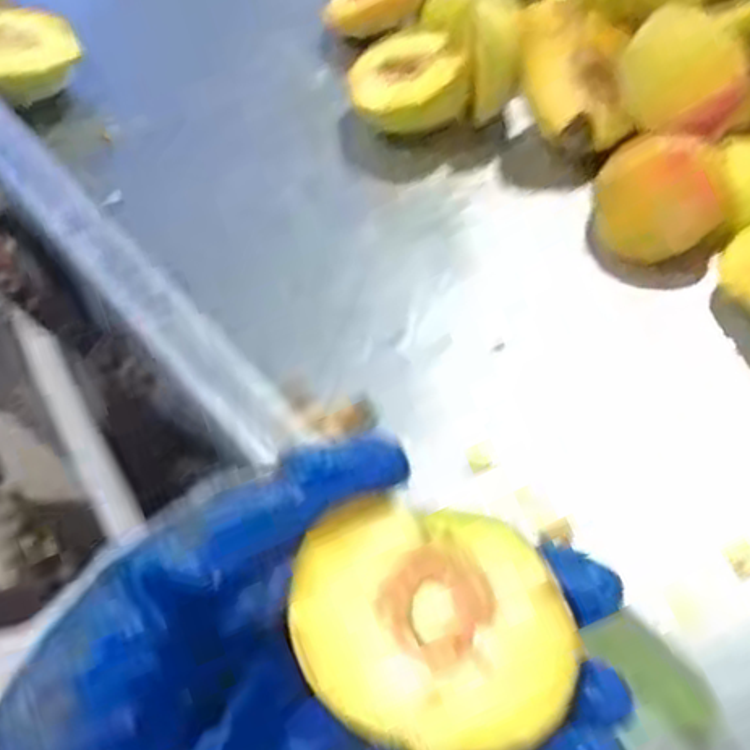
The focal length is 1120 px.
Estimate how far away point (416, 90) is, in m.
0.55
